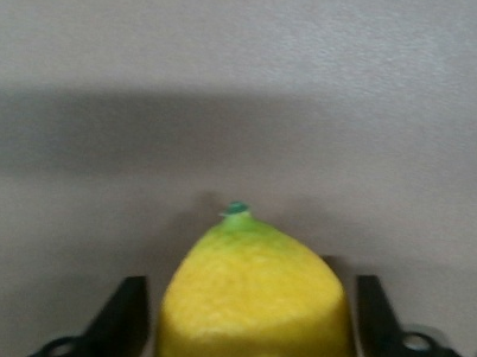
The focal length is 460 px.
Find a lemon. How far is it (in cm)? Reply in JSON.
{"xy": [254, 326], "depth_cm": 11.6}
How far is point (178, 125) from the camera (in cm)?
15.6
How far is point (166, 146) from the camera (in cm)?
15.7
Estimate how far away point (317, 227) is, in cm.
16.1
